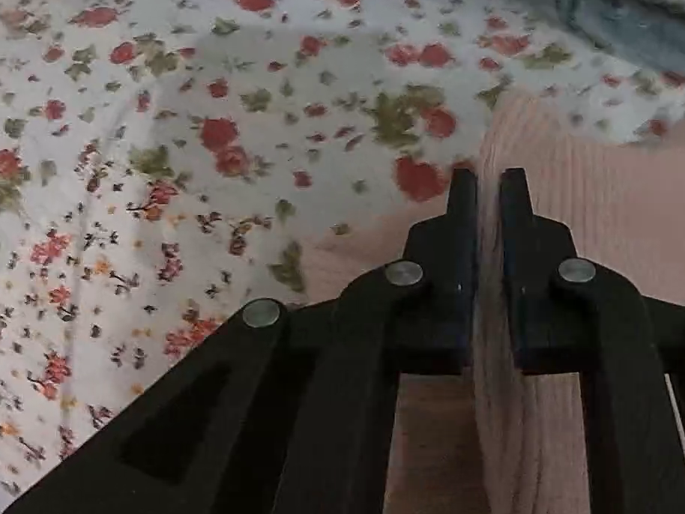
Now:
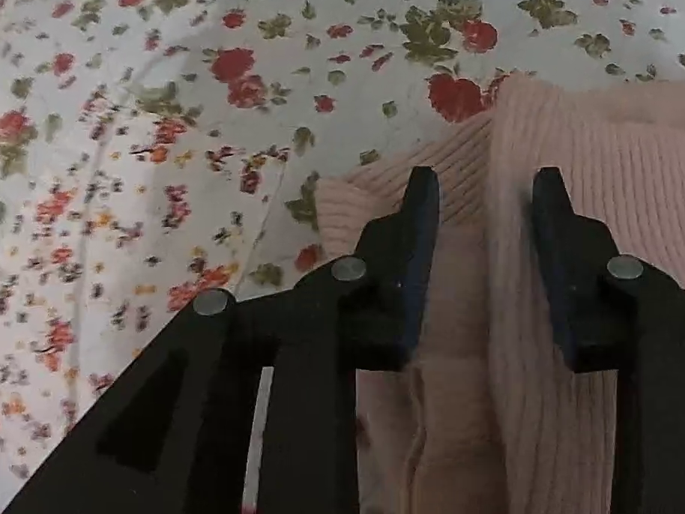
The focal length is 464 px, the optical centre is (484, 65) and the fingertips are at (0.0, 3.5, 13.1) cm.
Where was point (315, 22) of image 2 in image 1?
[293, 99]
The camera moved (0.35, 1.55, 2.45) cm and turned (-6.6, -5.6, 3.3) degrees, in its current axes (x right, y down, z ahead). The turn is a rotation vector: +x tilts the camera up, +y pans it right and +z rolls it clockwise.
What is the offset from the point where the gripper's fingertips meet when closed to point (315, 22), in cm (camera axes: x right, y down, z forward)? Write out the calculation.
In image 1: (293, 99)
Lens distortion: too large to triangulate
Depth ≈ 18.9 cm
Right of the camera ≈ -7.3 cm
Down from the camera ≈ -1.9 cm
Offset = (right, down, depth) - fingertips = (-7.3, -1.9, 18.9) - (0.0, 3.5, 13.1) = (-7.3, -5.4, 5.8) cm
Would the fingertips close on that exact spot? no
